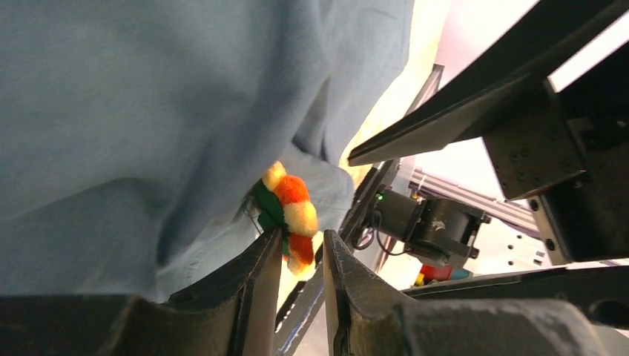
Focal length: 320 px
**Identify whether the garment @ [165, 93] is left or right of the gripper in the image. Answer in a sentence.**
To center on the garment, the arm must translate left.

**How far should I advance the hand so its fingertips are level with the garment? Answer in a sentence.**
The forward offset of the garment from the gripper's fingertips along the approach axis is 1.3 cm.

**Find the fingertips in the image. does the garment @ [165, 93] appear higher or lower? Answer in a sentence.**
The garment @ [165, 93] is higher in the image.

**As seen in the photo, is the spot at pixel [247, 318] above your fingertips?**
No.

